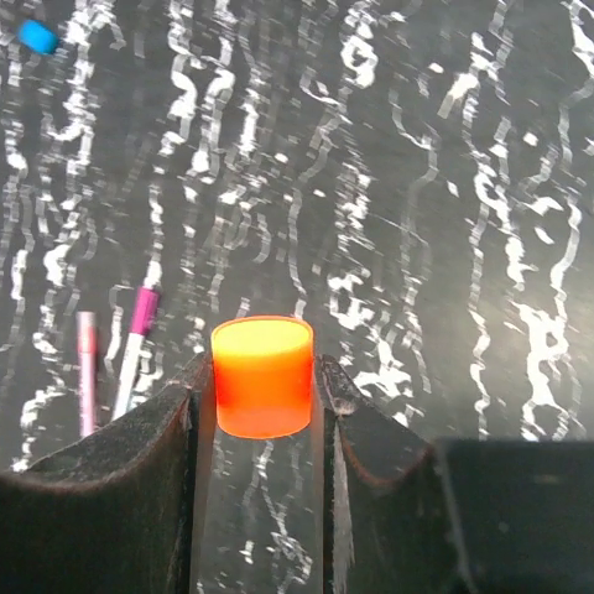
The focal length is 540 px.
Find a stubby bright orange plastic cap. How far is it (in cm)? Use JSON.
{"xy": [262, 343], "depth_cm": 13.8}
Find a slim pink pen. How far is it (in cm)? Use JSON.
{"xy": [84, 318], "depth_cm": 50.3}
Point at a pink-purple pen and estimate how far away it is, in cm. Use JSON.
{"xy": [146, 296], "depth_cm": 47.5}
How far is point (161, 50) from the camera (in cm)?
51.5
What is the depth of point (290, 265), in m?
0.425
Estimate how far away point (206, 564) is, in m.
0.423
